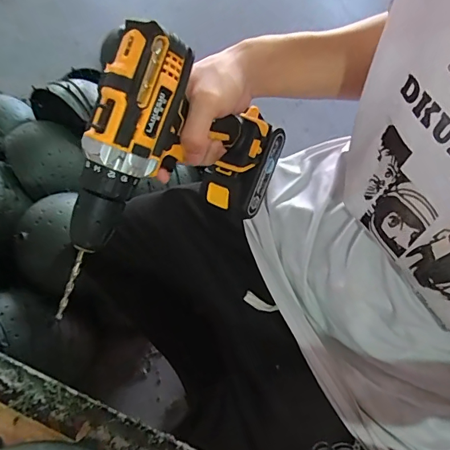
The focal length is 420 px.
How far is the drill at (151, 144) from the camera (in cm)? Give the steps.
Edges: (127, 18), (60, 319)
Physical size ≈ 30.0 cm
Apparent size = sqrt((127 - 60)^2 + (319 - 18)^2) = 308 px
Distance from the camera = focal length * physical size / apparent size = 420 * 30.0 / 308 = 40.9 cm
